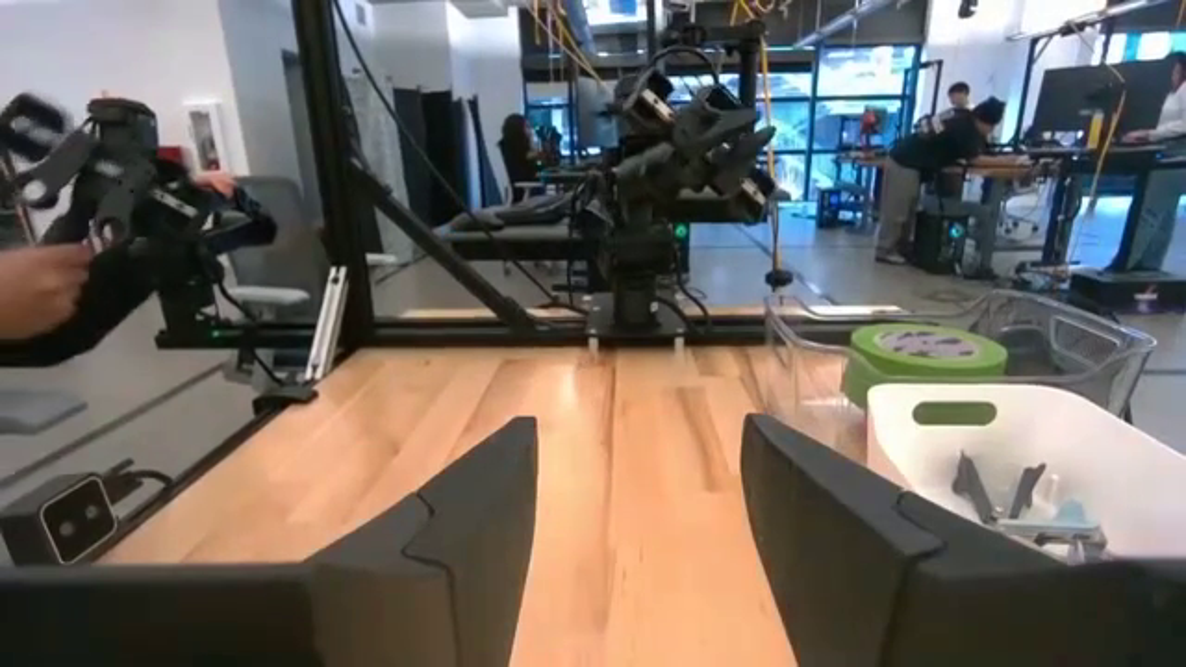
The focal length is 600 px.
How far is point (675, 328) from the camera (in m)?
0.747
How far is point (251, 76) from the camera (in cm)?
472.8
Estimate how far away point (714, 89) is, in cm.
60.7
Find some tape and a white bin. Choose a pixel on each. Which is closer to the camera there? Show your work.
Tape: at (903, 352), depth ≈ 49.7 cm
White bin: at (1114, 469), depth ≈ 36.3 cm
Compare the depths: 36.3 < 49.7
Closer: white bin
